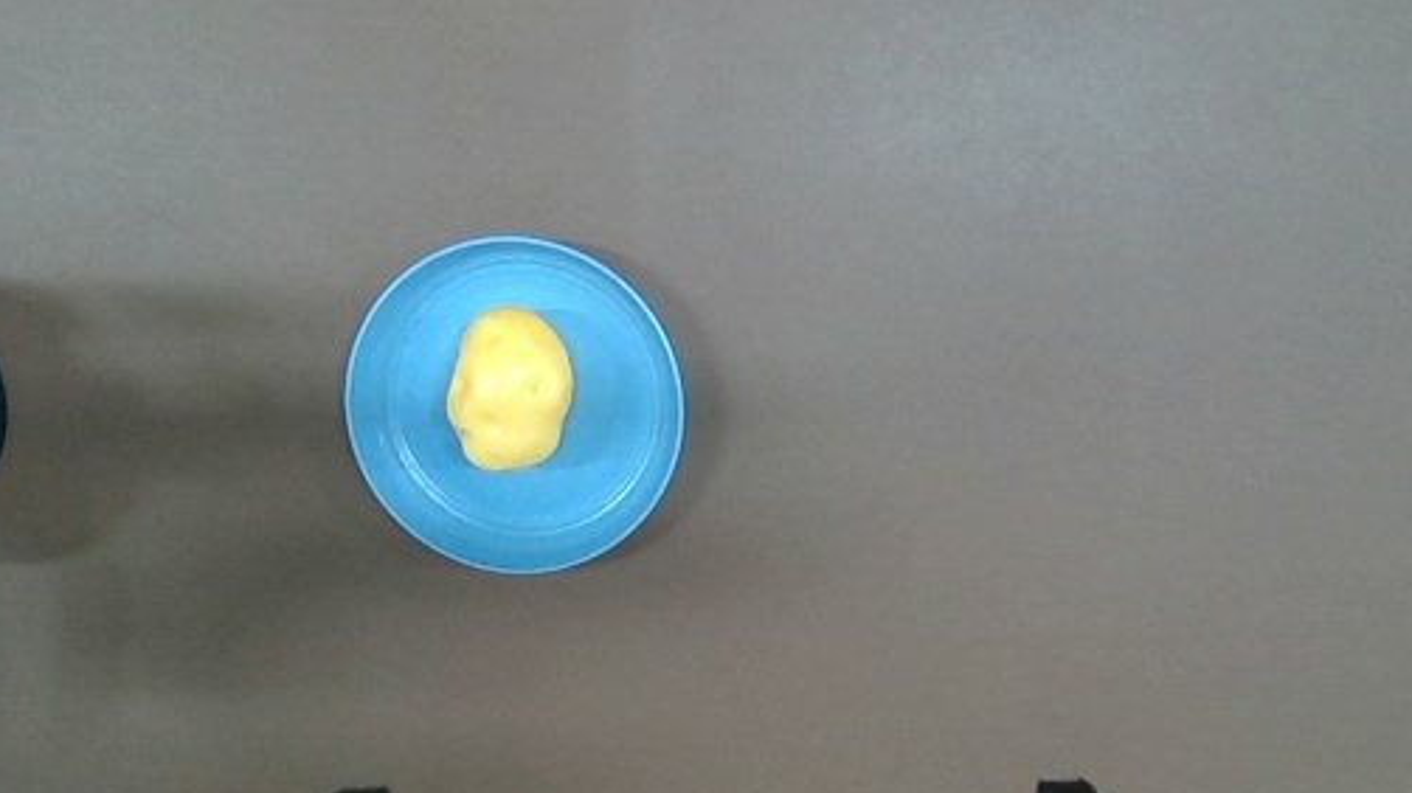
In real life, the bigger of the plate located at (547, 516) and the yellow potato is the plate.
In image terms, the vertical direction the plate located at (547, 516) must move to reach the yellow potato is up.
